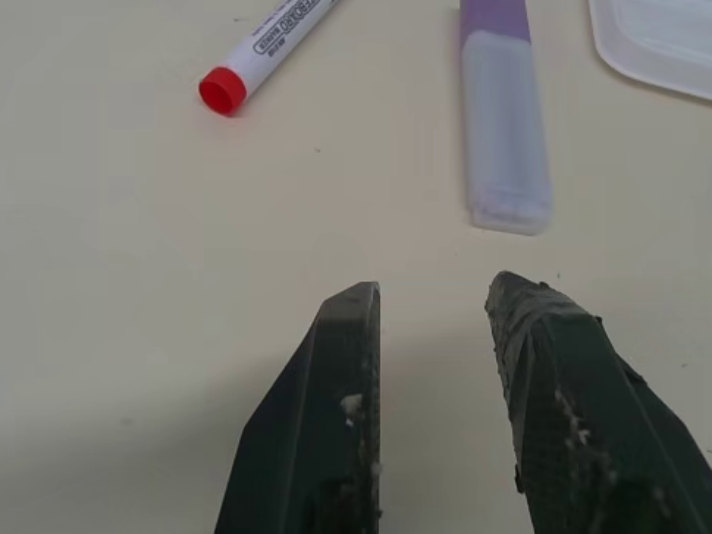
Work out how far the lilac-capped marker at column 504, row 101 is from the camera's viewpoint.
Seen from the camera, the lilac-capped marker at column 504, row 101 lies at a depth of 19.8 centimeters.
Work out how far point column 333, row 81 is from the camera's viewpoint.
Seen from the camera, point column 333, row 81 lies at a depth of 21.0 centimeters.
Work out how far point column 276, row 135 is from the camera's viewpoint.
Seen from the camera, point column 276, row 135 lies at a depth of 19.3 centimeters.
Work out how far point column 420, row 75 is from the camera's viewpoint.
Seen from the camera, point column 420, row 75 lies at a depth of 21.9 centimeters.
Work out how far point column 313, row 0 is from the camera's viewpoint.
Seen from the camera, point column 313, row 0 lies at a depth of 21.3 centimeters.
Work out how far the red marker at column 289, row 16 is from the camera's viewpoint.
Seen from the camera, the red marker at column 289, row 16 lies at a depth of 20.4 centimeters.
